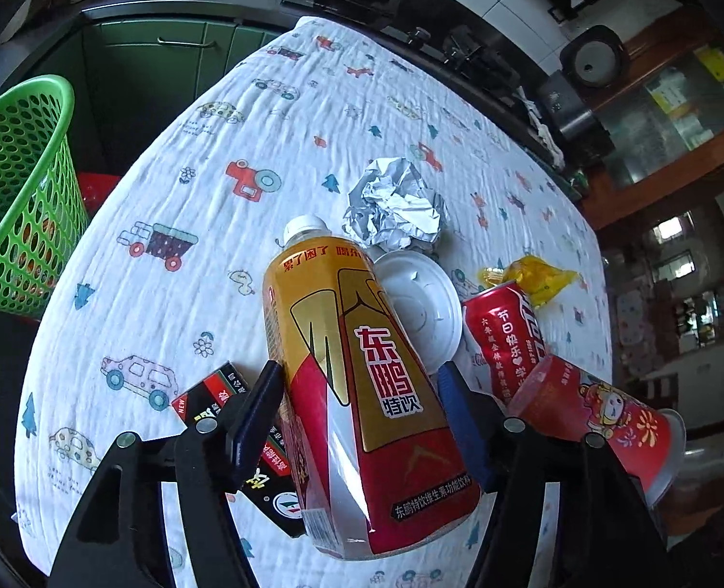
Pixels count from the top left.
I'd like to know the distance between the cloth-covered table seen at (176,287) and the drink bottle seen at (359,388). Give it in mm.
Estimated: 139 mm.
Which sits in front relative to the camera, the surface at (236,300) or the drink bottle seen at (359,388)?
It looks like the drink bottle seen at (359,388) is nearer.
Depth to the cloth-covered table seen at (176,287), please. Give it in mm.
The camera is 163 mm from the cloth-covered table seen at (176,287).
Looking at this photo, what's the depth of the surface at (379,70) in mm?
The surface at (379,70) sits about 342 mm away.
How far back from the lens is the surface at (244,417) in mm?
Its depth is about 79 mm.
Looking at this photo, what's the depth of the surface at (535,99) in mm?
Maybe 717 mm.
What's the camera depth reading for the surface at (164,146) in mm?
Its depth is about 177 mm.
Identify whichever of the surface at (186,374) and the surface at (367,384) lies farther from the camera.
Farther: the surface at (186,374)
